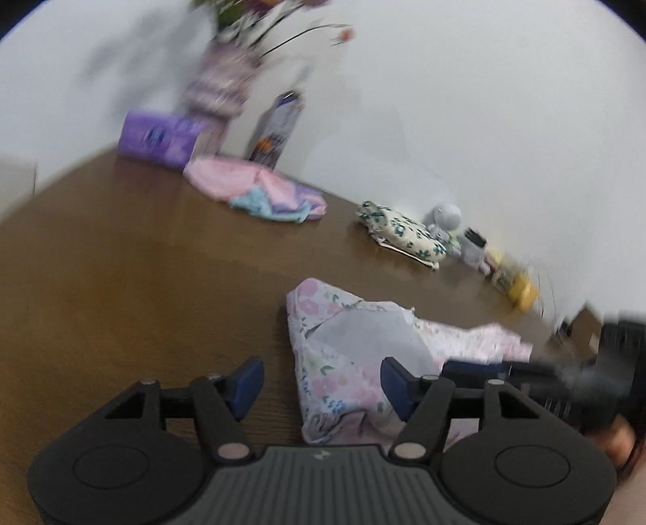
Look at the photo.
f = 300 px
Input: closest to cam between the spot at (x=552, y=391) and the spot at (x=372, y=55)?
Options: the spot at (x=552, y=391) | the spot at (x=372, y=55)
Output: the spot at (x=552, y=391)
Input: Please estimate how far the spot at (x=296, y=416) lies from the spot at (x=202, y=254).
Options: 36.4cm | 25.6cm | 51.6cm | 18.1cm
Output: 18.1cm
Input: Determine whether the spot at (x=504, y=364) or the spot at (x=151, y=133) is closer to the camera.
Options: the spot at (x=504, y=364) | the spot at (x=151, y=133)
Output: the spot at (x=504, y=364)
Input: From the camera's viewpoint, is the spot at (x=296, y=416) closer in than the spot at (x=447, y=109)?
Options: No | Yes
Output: Yes
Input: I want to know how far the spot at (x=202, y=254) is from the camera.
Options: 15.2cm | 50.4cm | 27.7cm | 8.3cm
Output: 27.7cm
